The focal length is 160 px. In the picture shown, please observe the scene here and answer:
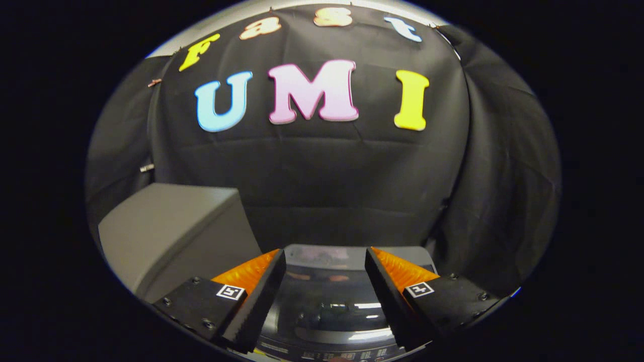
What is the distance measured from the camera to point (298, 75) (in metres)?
0.412

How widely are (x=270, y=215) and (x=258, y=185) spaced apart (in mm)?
158

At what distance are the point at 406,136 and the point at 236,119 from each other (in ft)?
1.985

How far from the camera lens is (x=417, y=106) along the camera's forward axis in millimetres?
436

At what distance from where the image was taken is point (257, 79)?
0.415 meters

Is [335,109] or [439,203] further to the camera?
[439,203]

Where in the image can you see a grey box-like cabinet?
(171, 231)

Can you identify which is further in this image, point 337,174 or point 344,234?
point 344,234

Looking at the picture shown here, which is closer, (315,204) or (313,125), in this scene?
(313,125)

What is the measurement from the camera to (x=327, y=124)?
19.38 inches

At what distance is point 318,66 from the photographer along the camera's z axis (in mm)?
393

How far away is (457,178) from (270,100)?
817 millimetres

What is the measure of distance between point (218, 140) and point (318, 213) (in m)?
0.521

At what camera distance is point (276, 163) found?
55.4cm

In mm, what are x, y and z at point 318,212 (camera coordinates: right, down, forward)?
(-30, 113, 633)

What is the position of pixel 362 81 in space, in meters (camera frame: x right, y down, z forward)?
(0.115, -0.390, 0.416)

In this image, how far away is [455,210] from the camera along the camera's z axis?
615 mm

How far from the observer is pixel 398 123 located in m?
0.475
